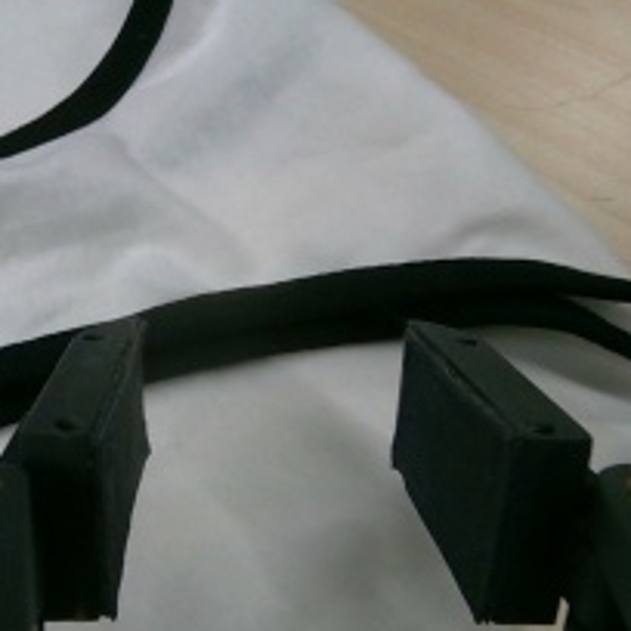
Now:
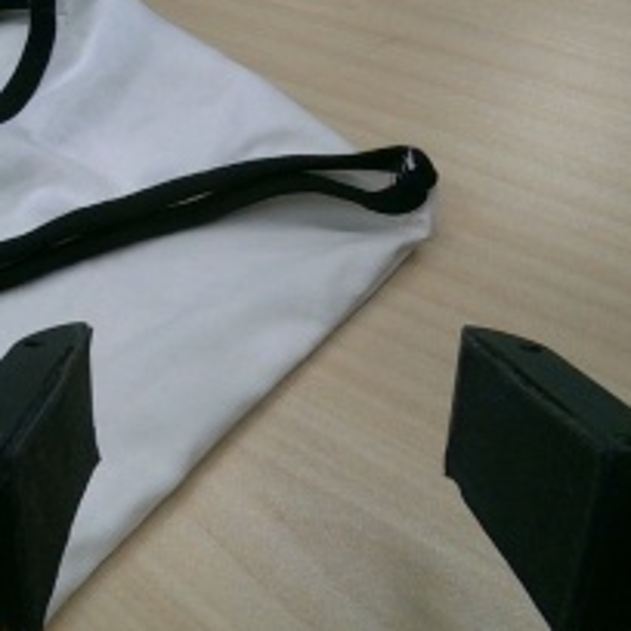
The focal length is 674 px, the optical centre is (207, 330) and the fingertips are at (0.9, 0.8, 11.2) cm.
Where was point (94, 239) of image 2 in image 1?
[221, 342]
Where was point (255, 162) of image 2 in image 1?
[476, 263]
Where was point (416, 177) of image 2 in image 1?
out of view
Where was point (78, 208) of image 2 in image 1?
[206, 292]
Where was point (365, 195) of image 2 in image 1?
out of view
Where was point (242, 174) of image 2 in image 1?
[462, 285]
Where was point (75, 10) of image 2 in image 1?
out of view
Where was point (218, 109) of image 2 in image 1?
[412, 160]
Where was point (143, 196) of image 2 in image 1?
[307, 293]
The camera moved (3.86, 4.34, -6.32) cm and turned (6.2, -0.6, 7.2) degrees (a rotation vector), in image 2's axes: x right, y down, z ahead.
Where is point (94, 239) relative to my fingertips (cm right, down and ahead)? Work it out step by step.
In image 1: (221, 342)
Lens distortion: small
With the camera's turn undone = (221, 342) rotated by (-6.2, 0.6, -7.2) degrees = (234, 413)
Shift in y = 413 - 239 = 174 px
Pixels from centre = 413 - 330 = 83 px
Depth = (focal length * move down - pixels from centre * move ahead) / shift = (674 * 4.34 - 83 * (-6.32)) / 174 = (2925.16 - (-524.56)) / 174 = 3449.72 / 174 = 19.8 cm
Right of the camera = (x - centre x) * depth / focal length = (94 - 207) * 19.8 / 674 = -3.3 cm
Down from the camera = (y - centre y) * depth / focal length = (239 - 330) * 19.8 / 674 = -2.7 cm
Offset = (right, down, depth) - fingertips = (-3.3, -2.7, 19.8) - (0.9, 0.8, 11.2) = (-4.2, -3.5, 8.6) cm
Between the fingers? no
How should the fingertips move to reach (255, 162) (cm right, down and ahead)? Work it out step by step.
In image 1: (476, 263)
Lens distortion: small
With the camera's turn undone = (476, 263) rotated by (-6.2, 0.6, -7.2) degrees = (476, 302)
Shift in x = 476 - 255 = 221 px
Pixels from centre = 476 - 207 = 269 px
Depth = (focal length * move right - pixels from centre * move ahead) / shift = (674 * 3.86 - 269 * (-6.32)) / 221 = (2601.64 - (-1700.08)) / 221 = 4301.72 / 221 = 19.5 cm
Right of the camera = (x - centre x) * depth / focal length = (255 - 207) * 19.5 / 674 = 1.4 cm
Down from the camera = (y - centre y) * depth / focal length = (162 - 330) * 19.5 / 674 = -4.9 cm
Offset = (right, down, depth) - fingertips = (1.4, -4.9, 19.5) - (0.9, 0.8, 11.2) = (0.5, -5.7, 8.3) cm
Between the fingers? no
